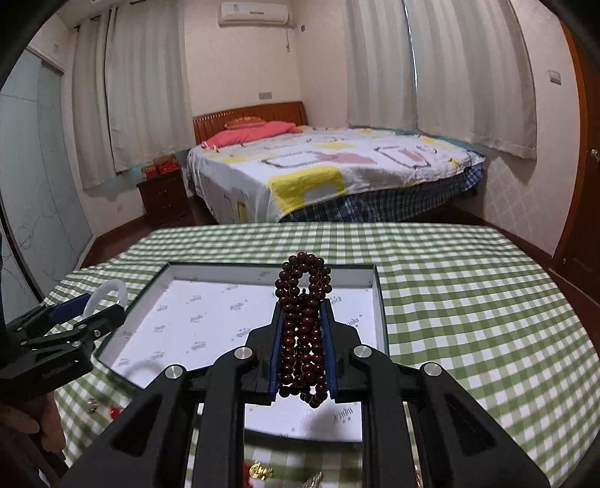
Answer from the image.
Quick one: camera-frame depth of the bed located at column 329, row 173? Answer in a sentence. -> I'd estimate 0.592 meters.
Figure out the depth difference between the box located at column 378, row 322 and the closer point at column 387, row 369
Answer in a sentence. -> It's 0.164 meters farther away.
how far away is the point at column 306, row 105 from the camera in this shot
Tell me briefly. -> Looks like 2.477 meters.
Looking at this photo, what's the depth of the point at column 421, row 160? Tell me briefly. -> 0.889 meters from the camera.
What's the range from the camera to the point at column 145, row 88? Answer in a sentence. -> I'd estimate 1.440 meters.
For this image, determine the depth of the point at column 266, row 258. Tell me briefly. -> Approximately 0.408 meters.
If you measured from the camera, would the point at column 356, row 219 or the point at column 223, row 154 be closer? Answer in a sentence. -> It looks like the point at column 356, row 219 is nearer.
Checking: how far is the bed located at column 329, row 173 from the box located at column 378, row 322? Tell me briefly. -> 0.462 meters or so.
